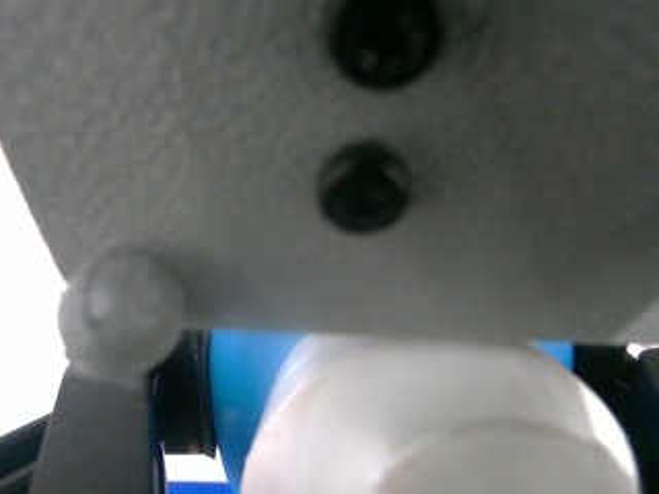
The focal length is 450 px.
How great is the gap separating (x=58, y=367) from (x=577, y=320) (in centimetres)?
35.5

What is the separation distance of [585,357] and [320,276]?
5.7 centimetres

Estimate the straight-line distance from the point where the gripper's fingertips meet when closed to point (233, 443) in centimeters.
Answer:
4.9

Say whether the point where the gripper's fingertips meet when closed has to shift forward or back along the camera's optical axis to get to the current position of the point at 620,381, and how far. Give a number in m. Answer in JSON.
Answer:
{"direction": "back", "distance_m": 0.030}

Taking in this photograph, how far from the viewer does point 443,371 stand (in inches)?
2.47

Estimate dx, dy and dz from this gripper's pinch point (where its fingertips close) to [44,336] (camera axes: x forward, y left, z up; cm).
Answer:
(20.1, 21.2, -5.7)

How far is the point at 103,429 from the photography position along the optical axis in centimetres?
6.8

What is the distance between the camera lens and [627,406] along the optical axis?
0.081m

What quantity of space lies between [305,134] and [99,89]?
0.79 inches

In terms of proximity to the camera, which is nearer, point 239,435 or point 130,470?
point 130,470

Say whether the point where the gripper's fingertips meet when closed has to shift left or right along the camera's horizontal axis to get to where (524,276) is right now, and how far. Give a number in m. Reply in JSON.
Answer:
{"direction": "right", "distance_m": 0.016}

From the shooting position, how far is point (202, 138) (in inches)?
1.76

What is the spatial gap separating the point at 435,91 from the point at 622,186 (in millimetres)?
24

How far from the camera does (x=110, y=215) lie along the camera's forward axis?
0.164 feet

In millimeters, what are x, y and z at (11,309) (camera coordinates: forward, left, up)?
(311, 226, -45)

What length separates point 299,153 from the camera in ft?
0.151

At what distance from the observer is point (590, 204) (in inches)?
1.94

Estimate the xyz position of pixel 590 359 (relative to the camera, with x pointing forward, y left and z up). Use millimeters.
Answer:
(82, -47, -20)

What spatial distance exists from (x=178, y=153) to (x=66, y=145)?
0.012m

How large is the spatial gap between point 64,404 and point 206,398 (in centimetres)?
2.4

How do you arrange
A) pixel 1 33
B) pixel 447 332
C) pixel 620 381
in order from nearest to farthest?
pixel 1 33 < pixel 447 332 < pixel 620 381

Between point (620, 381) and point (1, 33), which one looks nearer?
point (1, 33)

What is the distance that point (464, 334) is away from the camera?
0.061m

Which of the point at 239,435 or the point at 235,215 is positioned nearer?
the point at 235,215

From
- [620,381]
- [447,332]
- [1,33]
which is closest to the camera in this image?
[1,33]

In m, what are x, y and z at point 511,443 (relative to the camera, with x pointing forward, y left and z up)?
(0.057, -0.023, -0.025)

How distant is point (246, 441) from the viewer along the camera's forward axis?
0.085m
